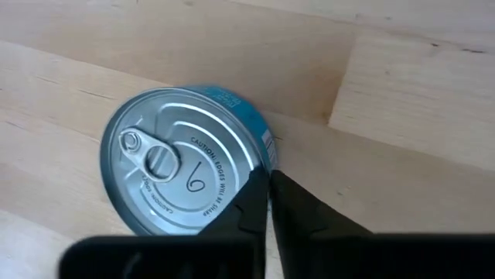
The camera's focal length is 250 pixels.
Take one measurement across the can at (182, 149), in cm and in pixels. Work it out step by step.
Actual size ≈ 9.0 cm
Opposite edges: (114, 207), (242, 99)
Size in pixels = √((242 - 114)² + (207 - 99)²) = 167 px
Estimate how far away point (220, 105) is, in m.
0.108
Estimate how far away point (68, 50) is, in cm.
14.8
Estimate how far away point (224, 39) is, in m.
0.122
